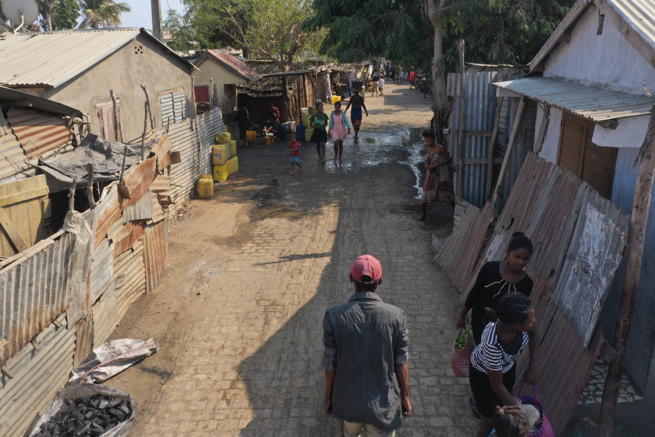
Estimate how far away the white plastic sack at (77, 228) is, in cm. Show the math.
Edge pixels: (65, 215), (91, 237)
True span ≈ 33.5 cm
Span in the image = √((91 - 65)² + (237 - 215)²) = 34 px
Focal length ≈ 490 px
Depth = focal length × true span / span in the image = 490 × 33.5 / 34 = 482.8 cm
